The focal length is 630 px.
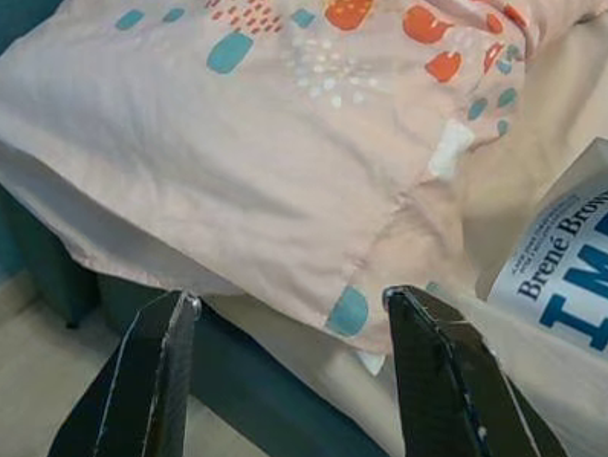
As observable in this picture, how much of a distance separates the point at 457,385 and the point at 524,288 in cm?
38.1

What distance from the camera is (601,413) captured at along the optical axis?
1.367 feet

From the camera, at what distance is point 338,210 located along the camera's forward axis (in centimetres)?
39.4

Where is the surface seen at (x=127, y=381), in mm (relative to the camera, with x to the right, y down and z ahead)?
(-23, 20, 80)

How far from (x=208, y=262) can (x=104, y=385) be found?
32.4cm

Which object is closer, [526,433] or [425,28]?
[526,433]

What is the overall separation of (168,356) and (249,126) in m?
0.33

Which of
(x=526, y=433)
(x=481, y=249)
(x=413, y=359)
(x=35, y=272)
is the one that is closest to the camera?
(x=526, y=433)

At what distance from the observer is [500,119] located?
458 millimetres

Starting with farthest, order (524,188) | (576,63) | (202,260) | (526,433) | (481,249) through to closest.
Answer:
(576,63)
(524,188)
(481,249)
(202,260)
(526,433)

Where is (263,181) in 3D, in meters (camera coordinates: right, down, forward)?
(-0.025, -0.030, 0.396)

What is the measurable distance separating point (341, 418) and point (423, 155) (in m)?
0.28

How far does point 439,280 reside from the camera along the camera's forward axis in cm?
44.5

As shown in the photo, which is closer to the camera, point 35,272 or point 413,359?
point 413,359

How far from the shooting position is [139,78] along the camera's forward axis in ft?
1.39

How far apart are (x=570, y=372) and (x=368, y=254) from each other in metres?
0.16

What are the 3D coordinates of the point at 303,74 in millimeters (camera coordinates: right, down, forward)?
(-1, -101, 417)

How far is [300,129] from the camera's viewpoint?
1.321 ft

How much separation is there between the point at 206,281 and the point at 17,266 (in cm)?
50.8

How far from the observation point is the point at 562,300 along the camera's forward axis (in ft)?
1.42

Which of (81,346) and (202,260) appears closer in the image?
(202,260)

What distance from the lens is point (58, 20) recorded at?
479mm

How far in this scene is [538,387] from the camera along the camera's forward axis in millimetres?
431
